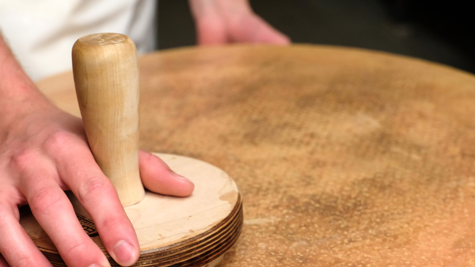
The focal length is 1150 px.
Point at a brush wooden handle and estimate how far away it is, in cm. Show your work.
Pixel: (111, 107)
Endpoints: (98, 33), (125, 205)
Apparent size = √((125 − 98)² + (205 − 33)²) = 174 px
Real size ≈ 12.5 cm
Distance from the camera = focal length × real size / apparent size = 1150 × 12.5 / 174 = 82.6 cm
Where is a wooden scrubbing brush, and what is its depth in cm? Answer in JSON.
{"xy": [151, 213], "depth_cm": 85.1}
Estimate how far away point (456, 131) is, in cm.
109.8
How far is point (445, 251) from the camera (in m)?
0.90
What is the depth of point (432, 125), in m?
1.11
